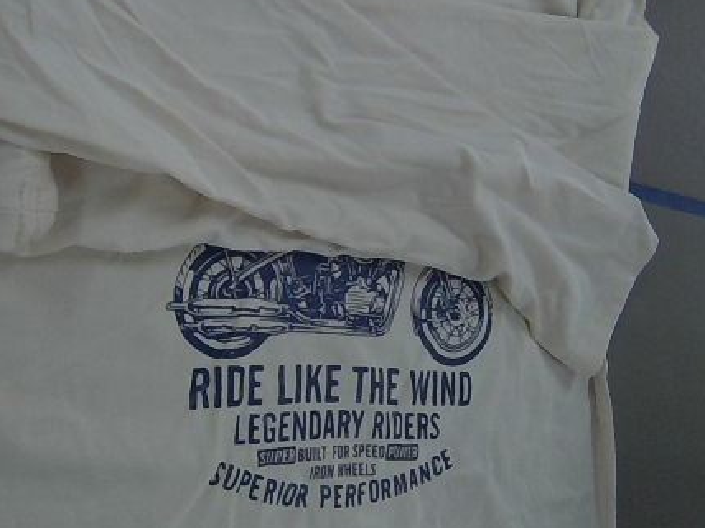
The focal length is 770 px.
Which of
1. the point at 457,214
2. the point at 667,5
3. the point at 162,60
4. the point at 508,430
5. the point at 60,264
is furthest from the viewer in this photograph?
the point at 667,5

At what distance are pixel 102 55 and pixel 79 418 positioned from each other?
13.7cm

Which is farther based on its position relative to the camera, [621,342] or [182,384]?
[621,342]

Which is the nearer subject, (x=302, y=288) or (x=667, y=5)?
(x=302, y=288)

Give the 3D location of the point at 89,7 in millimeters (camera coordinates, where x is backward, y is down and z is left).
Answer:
(-283, -98, 100)

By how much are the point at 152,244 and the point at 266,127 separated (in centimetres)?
7.2

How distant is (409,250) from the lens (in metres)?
0.366

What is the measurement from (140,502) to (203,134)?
0.478 feet

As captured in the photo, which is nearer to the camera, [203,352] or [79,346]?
[79,346]

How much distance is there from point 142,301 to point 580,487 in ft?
0.907

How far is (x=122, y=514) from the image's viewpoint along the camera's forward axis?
0.933 feet

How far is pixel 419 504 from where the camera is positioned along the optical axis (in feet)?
1.216

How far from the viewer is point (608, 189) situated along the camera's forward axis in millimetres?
427

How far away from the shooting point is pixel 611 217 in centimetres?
42.5

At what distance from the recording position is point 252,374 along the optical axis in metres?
0.320

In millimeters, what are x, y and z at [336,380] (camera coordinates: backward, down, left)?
(-346, 53, 7)

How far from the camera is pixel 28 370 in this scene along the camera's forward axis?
0.267 metres

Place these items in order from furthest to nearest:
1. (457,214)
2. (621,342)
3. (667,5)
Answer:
(667,5), (621,342), (457,214)

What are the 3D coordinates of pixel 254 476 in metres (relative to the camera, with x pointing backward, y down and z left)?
(-0.318, 0.088, 0.041)

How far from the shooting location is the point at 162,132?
0.294 metres

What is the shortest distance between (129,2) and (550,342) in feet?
0.900

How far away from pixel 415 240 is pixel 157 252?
12.7 centimetres

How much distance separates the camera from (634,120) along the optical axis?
0.452m
